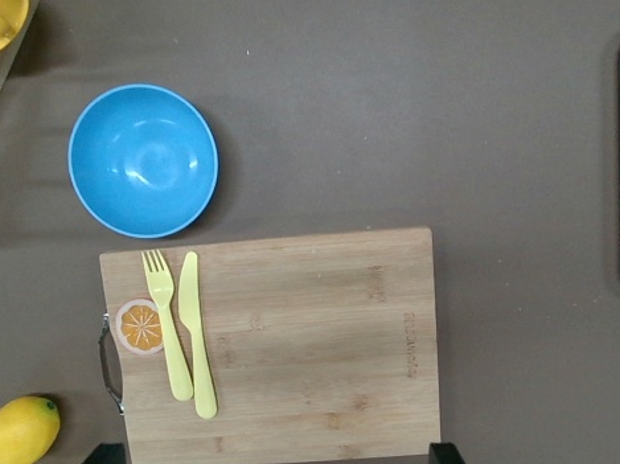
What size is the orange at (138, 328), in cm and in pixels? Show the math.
Actual size ≈ 5.6 cm
Edges: (138, 299), (138, 353)
Size in the image = 353 - 299 = 54 px
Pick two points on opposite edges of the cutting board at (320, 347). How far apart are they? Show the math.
Actual size ≈ 32.3 cm
Edges: (119, 361), (435, 340)
Size in the image = √((435 - 119)² + (361 - 340)²) = 317 px
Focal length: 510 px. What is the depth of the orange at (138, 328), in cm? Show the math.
Distance = focal length · actual size / size in the image = 510 · 5.6 / 54 = 52.9 cm
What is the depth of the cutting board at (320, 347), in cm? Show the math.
Distance = focal length · actual size / size in the image = 510 · 32.3 / 317 = 52.0 cm
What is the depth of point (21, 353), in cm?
54.0
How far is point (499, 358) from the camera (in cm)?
52.8
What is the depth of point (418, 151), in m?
0.497
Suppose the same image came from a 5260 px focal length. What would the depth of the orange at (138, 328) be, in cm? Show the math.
Distance = focal length · actual size / size in the image = 5260 · 5.6 / 54 = 545.5 cm
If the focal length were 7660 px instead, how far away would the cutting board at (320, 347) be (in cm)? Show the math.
Distance = focal length · actual size / size in the image = 7660 · 32.3 / 317 = 780.5 cm
